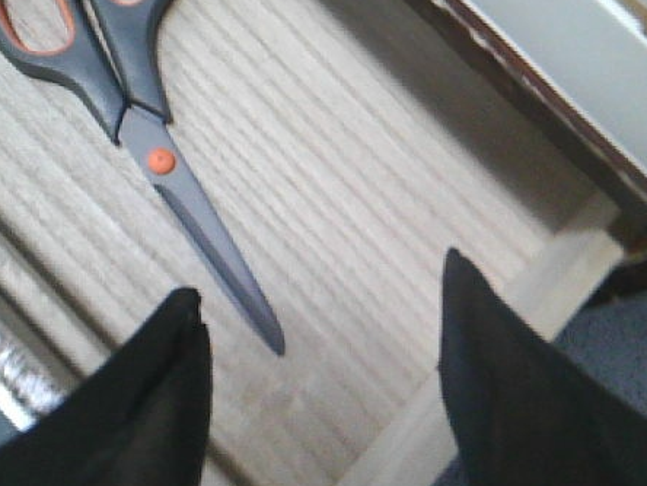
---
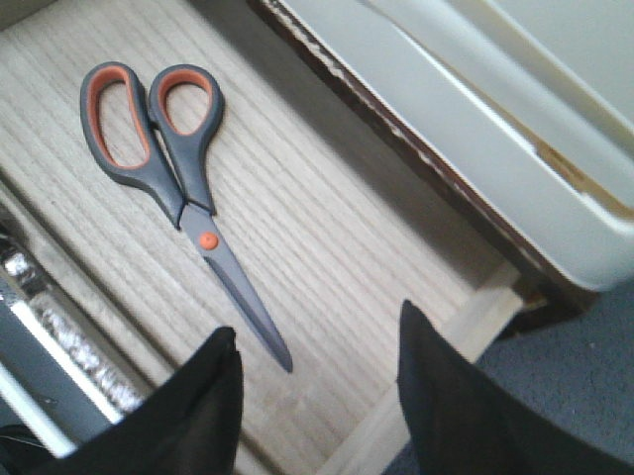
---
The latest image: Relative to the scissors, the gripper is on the right.
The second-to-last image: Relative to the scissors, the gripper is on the right.
